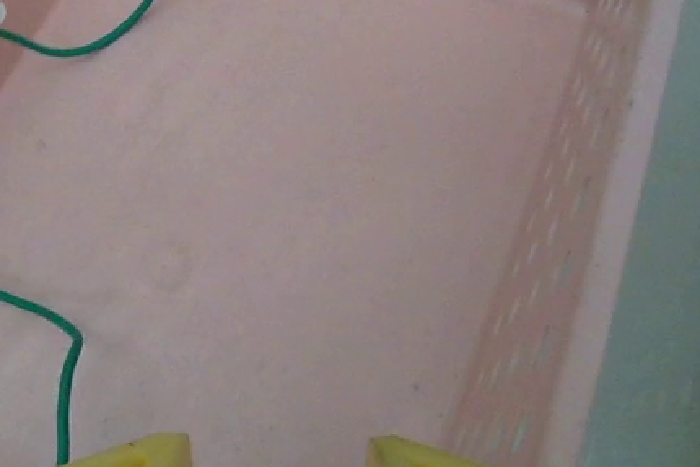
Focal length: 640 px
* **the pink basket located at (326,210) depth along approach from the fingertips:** 11 centimeters
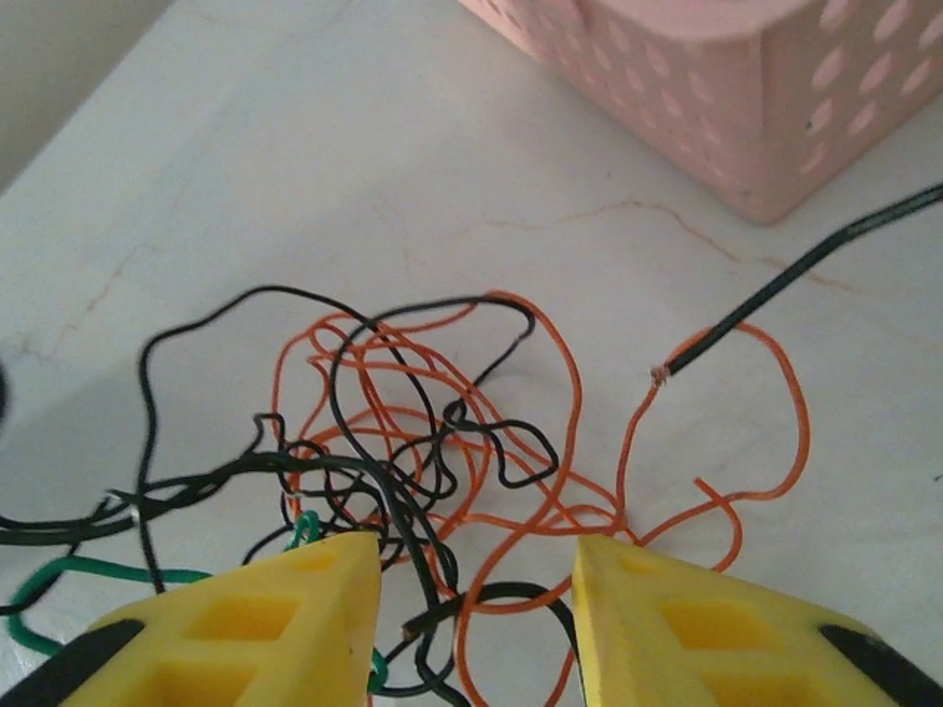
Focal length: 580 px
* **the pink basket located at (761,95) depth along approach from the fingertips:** 5 centimeters
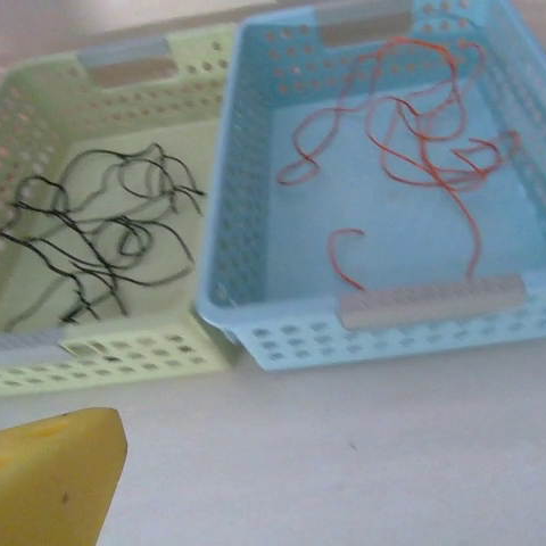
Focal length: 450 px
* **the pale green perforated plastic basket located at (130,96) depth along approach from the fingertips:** 37 centimeters
